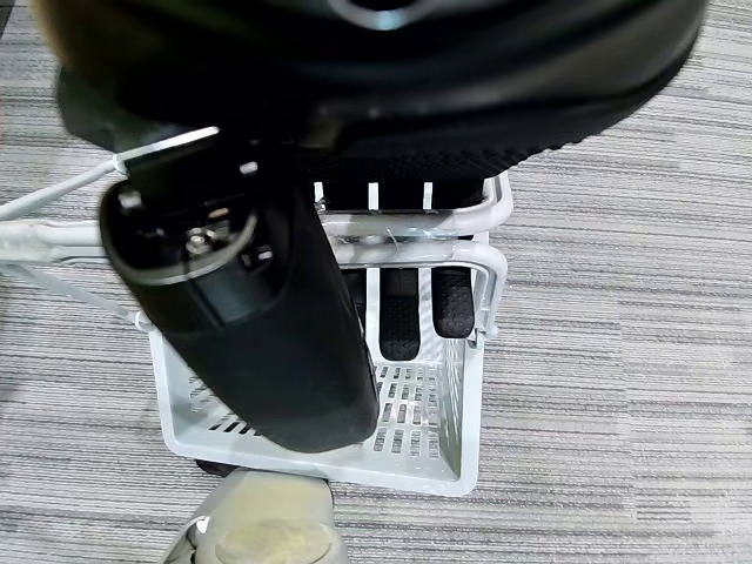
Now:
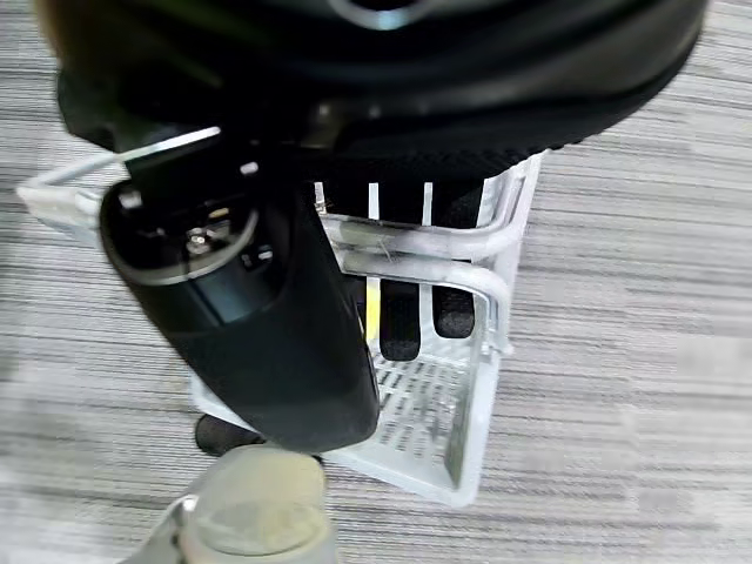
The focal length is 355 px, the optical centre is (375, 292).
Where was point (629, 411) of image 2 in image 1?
[625, 421]
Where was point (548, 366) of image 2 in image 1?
[544, 377]
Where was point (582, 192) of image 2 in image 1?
[574, 208]
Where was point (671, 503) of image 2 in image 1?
[669, 513]
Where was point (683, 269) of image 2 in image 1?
[674, 282]
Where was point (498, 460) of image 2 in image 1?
[497, 471]
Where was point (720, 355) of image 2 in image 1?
[713, 365]
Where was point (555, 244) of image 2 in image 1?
[549, 259]
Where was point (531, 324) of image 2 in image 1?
[527, 337]
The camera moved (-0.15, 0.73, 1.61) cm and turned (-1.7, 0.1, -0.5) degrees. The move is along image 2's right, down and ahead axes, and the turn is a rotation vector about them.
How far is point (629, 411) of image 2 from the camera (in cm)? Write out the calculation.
Match in image 1: (625, 421)
Lens distortion: small
Without the rotation = (625, 421) rotated by (1.7, -0.1, 0.5) degrees = (620, 411)
Parallax in x = 620 - 629 = -9 px, too small to triangulate
Depth by eye ≈ 53.8 cm
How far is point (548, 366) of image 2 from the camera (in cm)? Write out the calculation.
Match in image 1: (544, 377)
Lens distortion: small
Without the rotation = (544, 377) rotated by (1.7, -0.1, 0.5) degrees = (541, 367)
Parallax in x = 541 - 548 = -7 px, too small to triangulate
Depth by eye ≈ 54.7 cm
